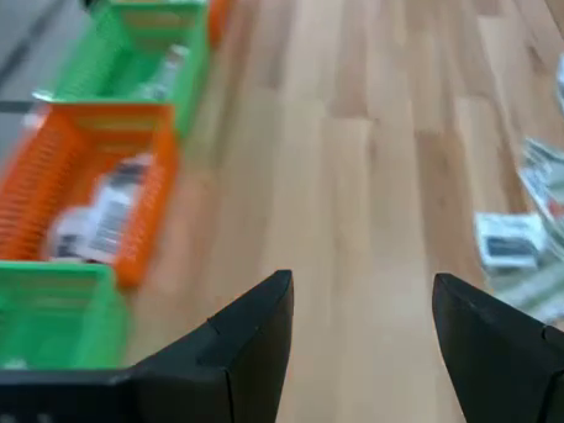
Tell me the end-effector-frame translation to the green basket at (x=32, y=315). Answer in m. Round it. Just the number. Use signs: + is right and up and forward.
-0.23, -0.10, 0.15
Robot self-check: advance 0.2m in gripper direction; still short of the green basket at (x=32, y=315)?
No
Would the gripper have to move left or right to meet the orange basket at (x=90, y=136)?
left
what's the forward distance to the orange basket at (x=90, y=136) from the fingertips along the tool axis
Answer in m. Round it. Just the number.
0.26
